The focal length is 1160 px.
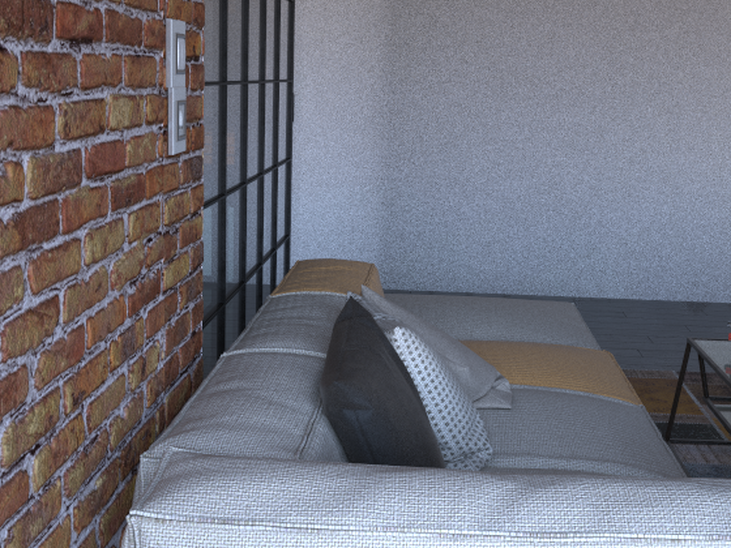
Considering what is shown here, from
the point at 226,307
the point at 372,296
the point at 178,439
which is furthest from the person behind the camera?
the point at 226,307

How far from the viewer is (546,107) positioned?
6566 millimetres

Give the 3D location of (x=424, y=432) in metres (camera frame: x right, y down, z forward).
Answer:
(0.12, 0.31, 2.27)

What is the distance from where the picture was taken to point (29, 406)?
1575 millimetres

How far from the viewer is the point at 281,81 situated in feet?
17.2

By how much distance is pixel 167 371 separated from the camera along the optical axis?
236cm

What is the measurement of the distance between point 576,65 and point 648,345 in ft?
5.98

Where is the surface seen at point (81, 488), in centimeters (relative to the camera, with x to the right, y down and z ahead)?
(-43, 33, 182)

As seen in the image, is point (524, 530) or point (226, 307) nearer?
point (524, 530)

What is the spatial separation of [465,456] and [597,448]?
0.34 metres

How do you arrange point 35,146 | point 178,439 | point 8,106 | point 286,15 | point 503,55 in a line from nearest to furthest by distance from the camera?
point 8,106 → point 35,146 → point 178,439 → point 286,15 → point 503,55

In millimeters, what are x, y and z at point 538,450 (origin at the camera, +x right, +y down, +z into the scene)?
(397, 406, 2628)

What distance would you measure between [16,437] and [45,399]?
11 centimetres

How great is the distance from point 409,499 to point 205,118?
7.36ft

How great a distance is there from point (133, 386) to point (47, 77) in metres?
0.69

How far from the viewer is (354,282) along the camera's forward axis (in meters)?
3.46

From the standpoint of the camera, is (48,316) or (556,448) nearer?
(48,316)

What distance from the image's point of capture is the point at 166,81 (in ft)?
7.38

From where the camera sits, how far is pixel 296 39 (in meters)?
6.60

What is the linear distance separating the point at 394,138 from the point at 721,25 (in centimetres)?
196

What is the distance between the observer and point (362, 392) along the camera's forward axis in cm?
211

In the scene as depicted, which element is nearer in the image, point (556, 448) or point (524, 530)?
point (524, 530)

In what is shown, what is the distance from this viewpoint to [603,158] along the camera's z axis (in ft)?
21.6
